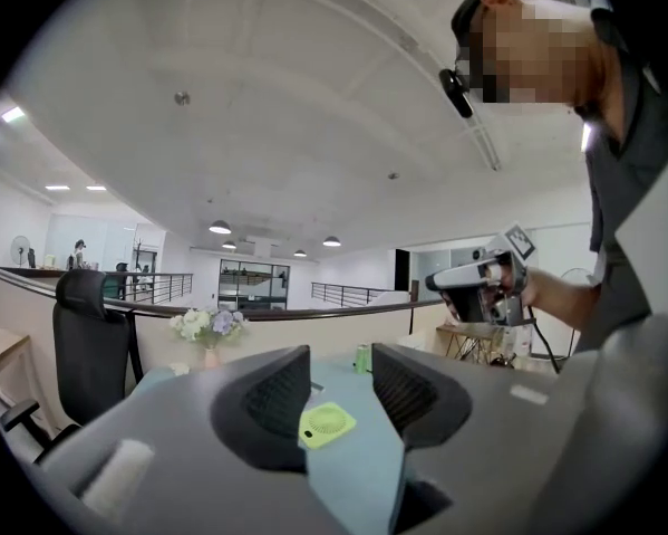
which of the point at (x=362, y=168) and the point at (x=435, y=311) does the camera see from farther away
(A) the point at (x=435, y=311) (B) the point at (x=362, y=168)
B
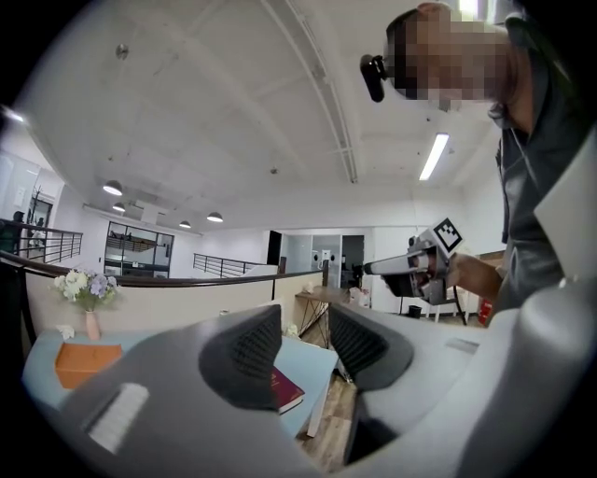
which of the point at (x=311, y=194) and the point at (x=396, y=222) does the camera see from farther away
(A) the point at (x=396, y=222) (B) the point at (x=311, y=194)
B
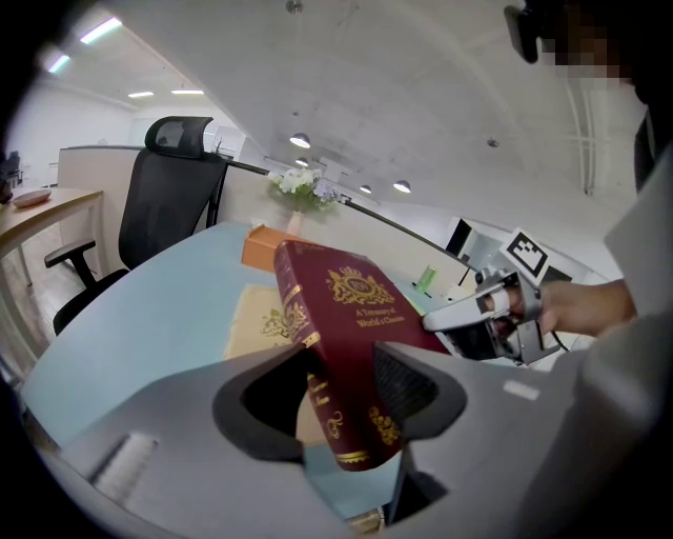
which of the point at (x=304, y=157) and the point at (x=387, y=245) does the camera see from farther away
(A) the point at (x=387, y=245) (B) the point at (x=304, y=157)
B
